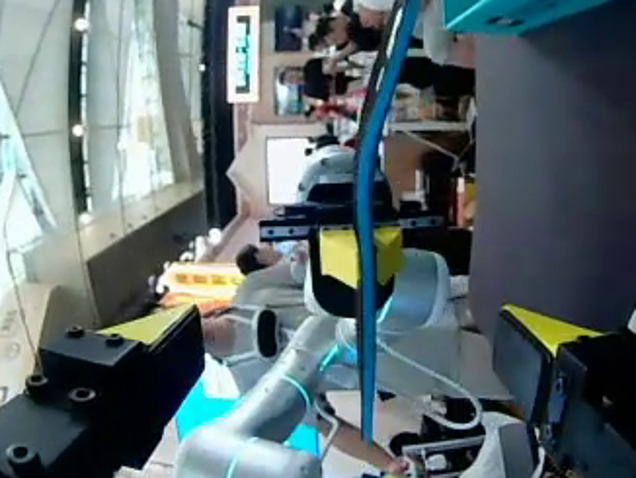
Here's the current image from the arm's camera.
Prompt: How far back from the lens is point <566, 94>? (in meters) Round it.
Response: 0.48 meters.

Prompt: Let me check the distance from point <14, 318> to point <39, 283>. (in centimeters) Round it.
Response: 82 centimeters.

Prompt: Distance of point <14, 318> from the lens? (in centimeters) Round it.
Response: 395 centimeters.

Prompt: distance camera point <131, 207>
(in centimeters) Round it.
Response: 647 centimeters.

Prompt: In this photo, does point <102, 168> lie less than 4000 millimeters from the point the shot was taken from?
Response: No.

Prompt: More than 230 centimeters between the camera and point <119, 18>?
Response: Yes.

